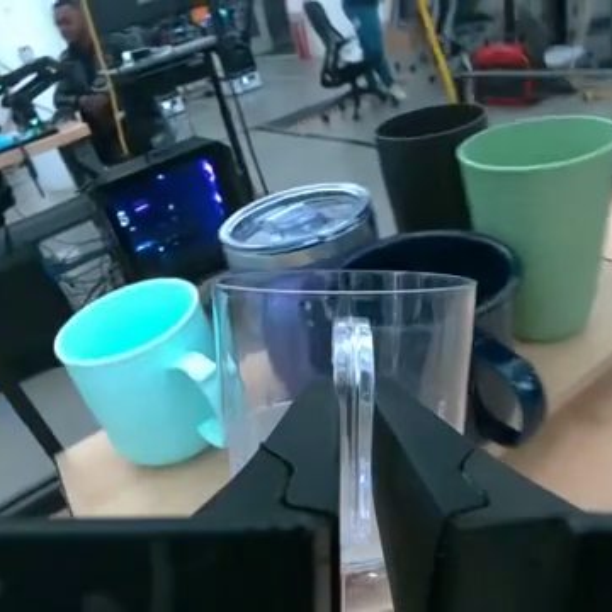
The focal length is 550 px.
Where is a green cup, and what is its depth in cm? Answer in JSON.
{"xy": [541, 215], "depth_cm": 28.8}
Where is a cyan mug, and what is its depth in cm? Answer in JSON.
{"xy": [143, 391], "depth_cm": 29.0}
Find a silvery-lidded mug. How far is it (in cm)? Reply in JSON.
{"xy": [298, 228], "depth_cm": 33.6}
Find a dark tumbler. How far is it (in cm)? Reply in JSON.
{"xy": [429, 157], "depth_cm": 34.3}
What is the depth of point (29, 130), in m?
2.373
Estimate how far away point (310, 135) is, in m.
4.361
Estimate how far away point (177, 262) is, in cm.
234.7
